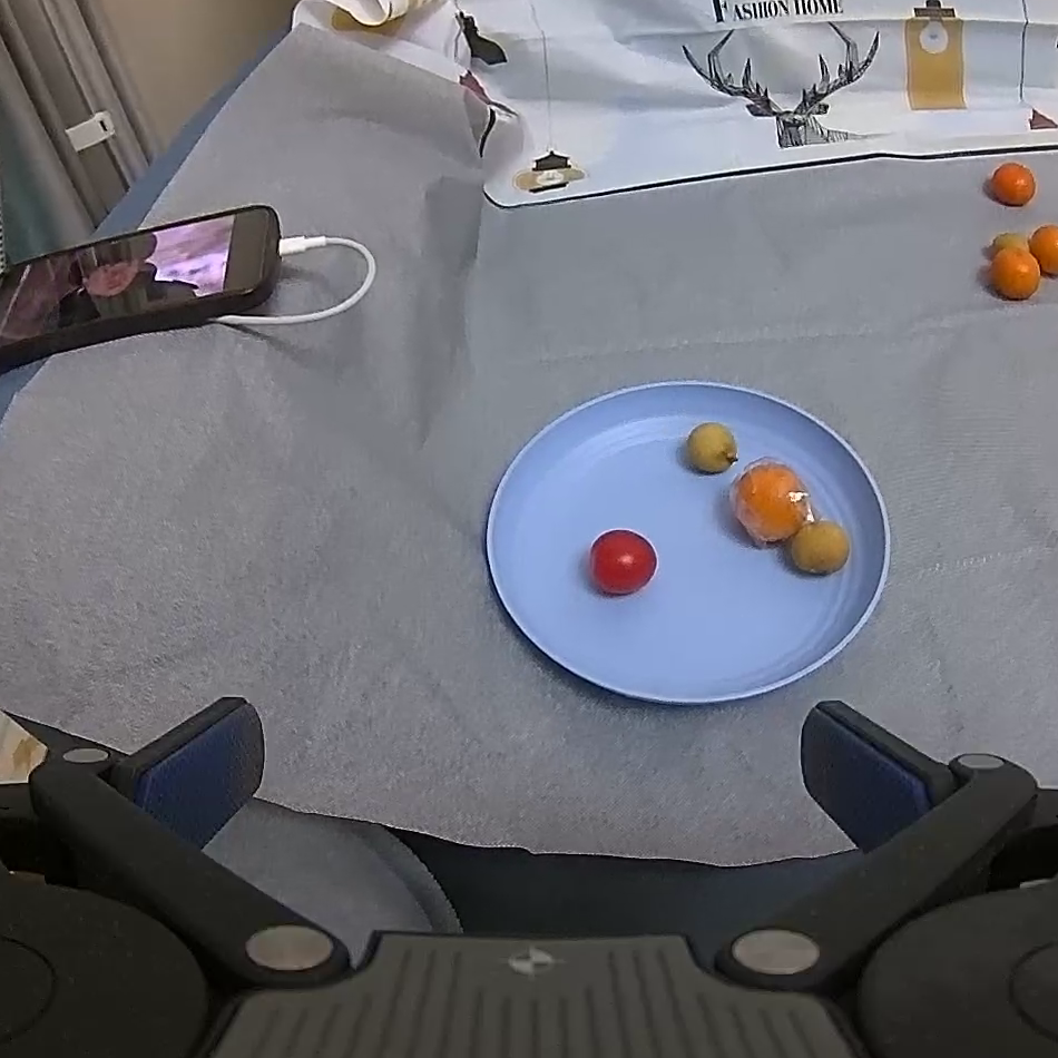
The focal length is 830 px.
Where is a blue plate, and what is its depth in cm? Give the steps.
Pixel: (725, 625)
Edges: (487, 542), (888, 542)
Size in pixels = 888 − 487 = 401 px
Real size ≈ 19.9 cm
Distance from the camera = focal length × real size ÷ size in pixels = 830 × 19.9 ÷ 401 = 41.2 cm
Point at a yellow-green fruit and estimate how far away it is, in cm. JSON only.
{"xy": [818, 549], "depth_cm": 38.6}
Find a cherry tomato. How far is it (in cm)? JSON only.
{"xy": [626, 559], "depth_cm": 39.2}
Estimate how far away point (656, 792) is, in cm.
34.0
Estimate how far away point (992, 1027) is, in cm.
4.6
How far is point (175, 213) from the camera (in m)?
0.398
